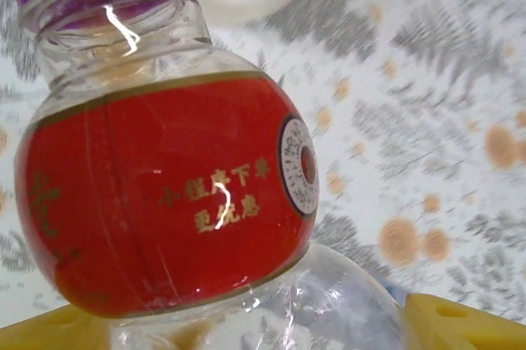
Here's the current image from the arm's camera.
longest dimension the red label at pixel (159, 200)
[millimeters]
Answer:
I make the red label at pixel (159, 200) about 59 mm.
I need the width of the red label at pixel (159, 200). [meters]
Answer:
0.040 m, roughly.
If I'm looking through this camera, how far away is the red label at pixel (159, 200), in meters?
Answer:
I'd say 0.065 m.
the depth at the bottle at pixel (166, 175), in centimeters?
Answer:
6.5 cm, roughly.
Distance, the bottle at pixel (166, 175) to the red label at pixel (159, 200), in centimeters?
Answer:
I'd say 0.4 cm.
